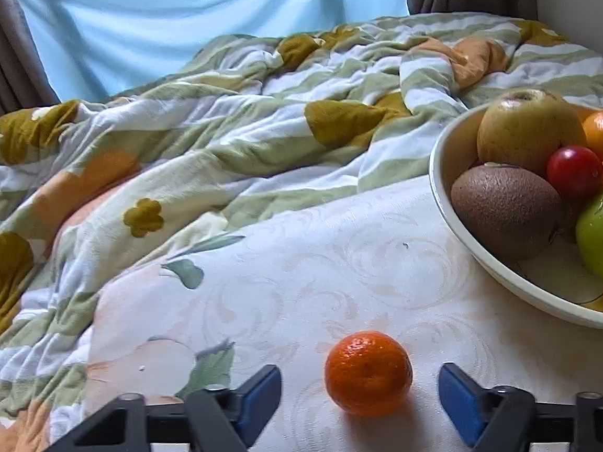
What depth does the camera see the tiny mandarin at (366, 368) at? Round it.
~15 cm
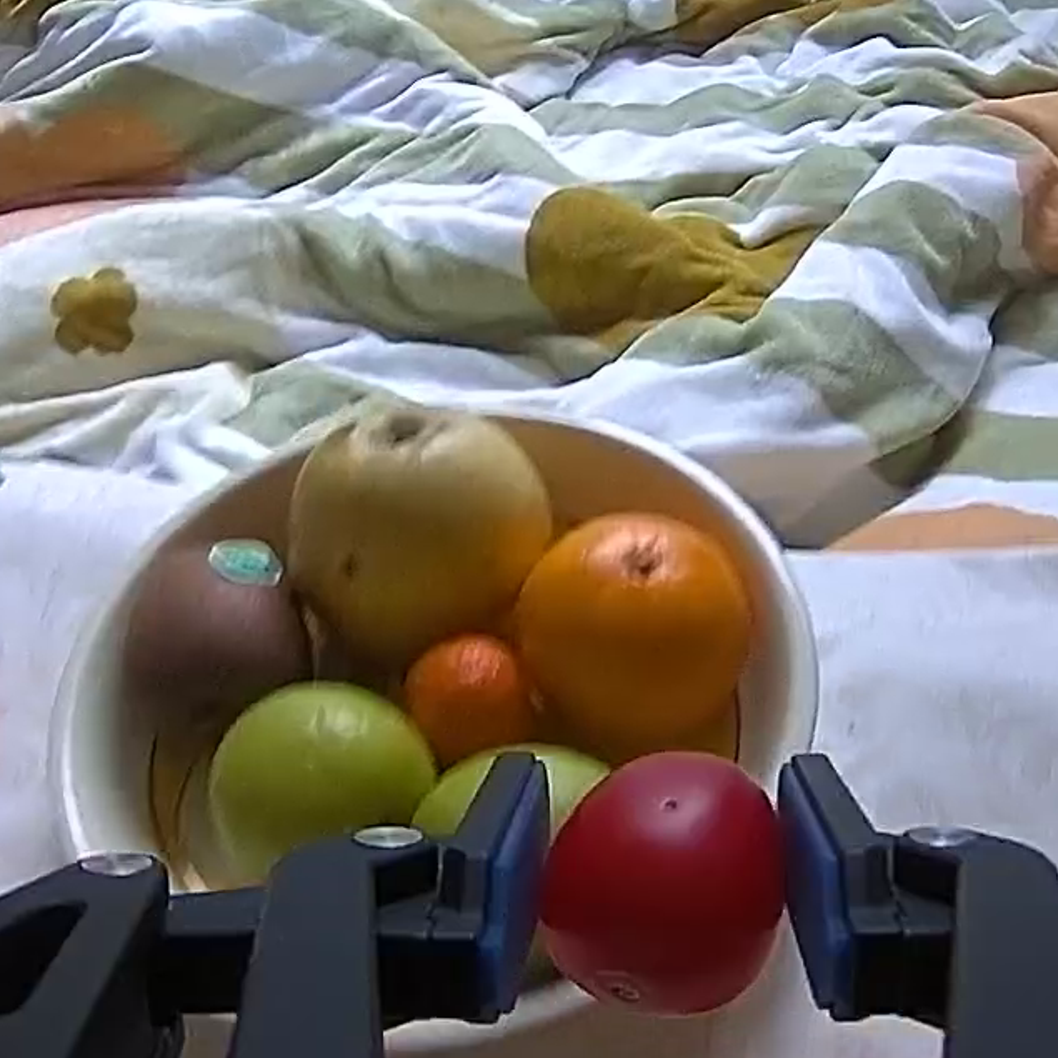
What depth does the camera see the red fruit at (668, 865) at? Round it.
~12 cm
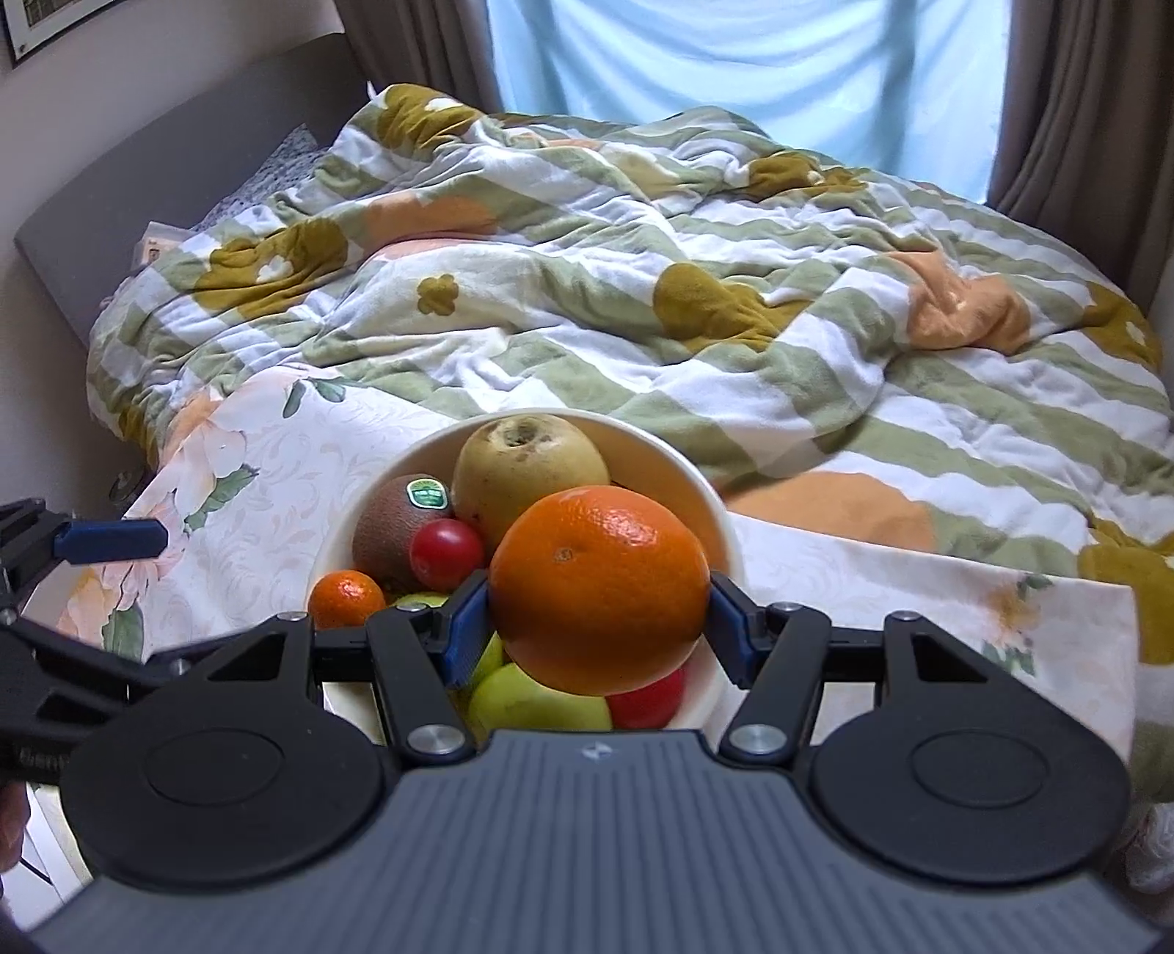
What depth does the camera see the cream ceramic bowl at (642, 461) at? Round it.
~26 cm
